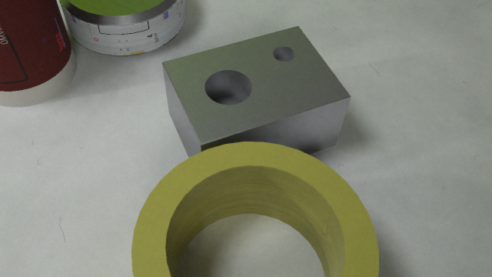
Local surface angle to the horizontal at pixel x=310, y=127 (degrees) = 90
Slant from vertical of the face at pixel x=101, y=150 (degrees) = 90
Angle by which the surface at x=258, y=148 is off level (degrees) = 0
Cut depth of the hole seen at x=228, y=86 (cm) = 2
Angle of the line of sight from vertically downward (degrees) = 37
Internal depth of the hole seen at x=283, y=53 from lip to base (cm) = 1
